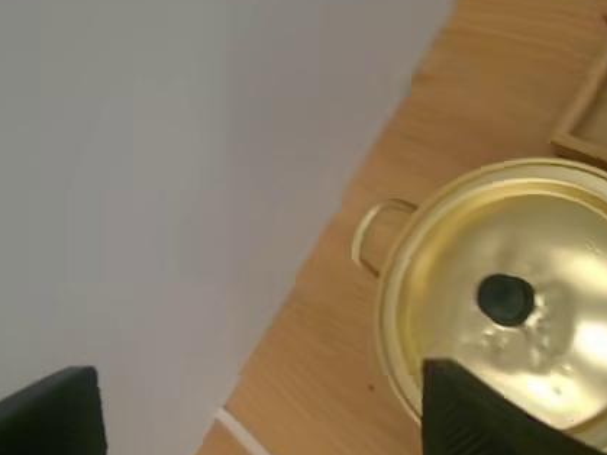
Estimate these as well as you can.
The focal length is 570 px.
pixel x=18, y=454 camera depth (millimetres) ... 87
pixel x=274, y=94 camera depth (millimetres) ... 397
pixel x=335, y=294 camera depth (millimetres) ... 463
